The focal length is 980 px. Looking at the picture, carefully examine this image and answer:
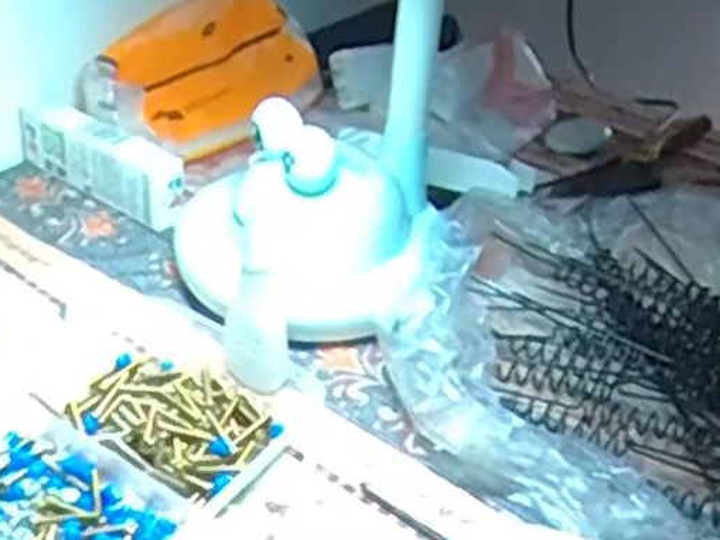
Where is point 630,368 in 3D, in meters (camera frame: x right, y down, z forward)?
(0.129, 0.047, 0.475)

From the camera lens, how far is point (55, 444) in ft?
1.336

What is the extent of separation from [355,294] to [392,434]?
0.266 feet

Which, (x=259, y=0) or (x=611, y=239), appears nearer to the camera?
(x=611, y=239)

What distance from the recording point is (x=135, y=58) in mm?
618

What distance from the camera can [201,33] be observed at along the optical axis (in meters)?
0.647

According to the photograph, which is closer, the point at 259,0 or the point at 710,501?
the point at 710,501

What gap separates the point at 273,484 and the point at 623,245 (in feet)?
0.890

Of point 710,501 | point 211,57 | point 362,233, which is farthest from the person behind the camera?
point 211,57

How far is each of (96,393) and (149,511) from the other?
74 mm

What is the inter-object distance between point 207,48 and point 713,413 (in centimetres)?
39.3

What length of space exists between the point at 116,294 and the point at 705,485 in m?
0.297

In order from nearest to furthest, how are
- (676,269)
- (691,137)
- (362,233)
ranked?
(362,233) → (676,269) → (691,137)

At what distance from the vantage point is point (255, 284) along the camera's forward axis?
1.443 ft

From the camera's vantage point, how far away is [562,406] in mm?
462

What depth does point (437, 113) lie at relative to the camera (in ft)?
2.080

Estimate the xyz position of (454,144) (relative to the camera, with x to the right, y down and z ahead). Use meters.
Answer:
(0.060, -0.080, 0.627)

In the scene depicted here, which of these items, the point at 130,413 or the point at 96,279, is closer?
the point at 130,413

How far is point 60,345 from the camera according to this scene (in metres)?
0.474

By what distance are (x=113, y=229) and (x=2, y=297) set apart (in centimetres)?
8.3

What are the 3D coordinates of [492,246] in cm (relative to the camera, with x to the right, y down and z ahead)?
(7.4, -1.3, 55.1)

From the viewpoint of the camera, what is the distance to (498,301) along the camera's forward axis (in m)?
0.523

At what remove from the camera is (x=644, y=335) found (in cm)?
48.7
